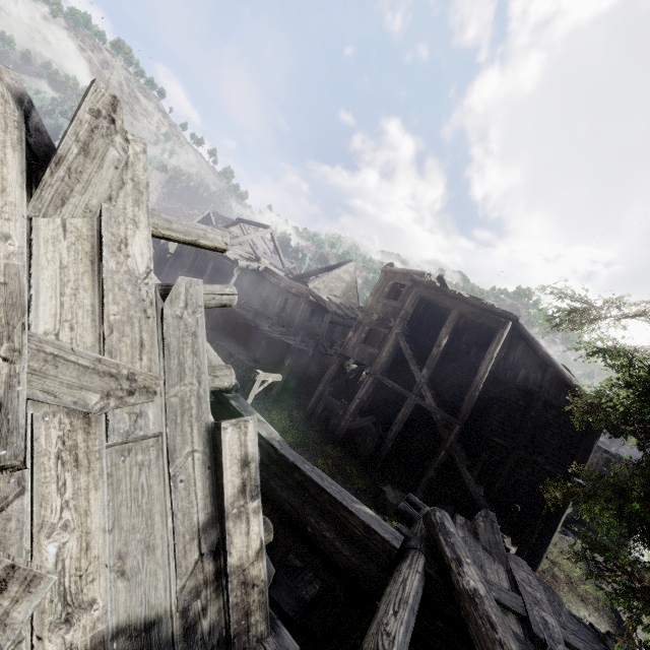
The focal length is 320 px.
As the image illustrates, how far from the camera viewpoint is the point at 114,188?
2600mm

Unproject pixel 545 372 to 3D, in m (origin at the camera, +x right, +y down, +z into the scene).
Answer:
(10.73, 2.29, 15.78)

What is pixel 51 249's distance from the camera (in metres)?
2.23

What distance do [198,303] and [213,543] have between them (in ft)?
6.58

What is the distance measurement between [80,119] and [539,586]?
911 cm

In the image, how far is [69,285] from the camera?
7.44 feet

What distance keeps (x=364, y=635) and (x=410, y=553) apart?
1.39m

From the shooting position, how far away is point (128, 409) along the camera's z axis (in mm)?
2355

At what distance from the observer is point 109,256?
8.05 feet

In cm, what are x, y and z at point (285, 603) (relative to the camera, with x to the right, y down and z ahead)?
(-65, 466, 543)

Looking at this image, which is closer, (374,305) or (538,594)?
(538,594)

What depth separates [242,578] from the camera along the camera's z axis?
269cm

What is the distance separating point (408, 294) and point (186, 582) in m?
16.4

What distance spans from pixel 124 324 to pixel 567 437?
61.0ft

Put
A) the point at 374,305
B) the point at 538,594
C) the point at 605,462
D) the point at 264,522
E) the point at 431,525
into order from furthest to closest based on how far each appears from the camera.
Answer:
1. the point at 605,462
2. the point at 374,305
3. the point at 538,594
4. the point at 431,525
5. the point at 264,522

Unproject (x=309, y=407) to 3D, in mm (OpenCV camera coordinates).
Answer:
(-898, 4724, 18547)

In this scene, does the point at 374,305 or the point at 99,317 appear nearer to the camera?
the point at 99,317

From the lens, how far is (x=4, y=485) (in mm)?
1750

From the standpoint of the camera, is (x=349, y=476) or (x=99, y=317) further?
(x=349, y=476)

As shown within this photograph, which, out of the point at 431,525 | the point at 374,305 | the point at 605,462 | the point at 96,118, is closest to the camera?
the point at 96,118

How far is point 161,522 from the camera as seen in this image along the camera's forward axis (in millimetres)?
2393

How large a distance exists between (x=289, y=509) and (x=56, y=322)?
4562mm

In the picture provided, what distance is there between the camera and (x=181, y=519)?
247cm
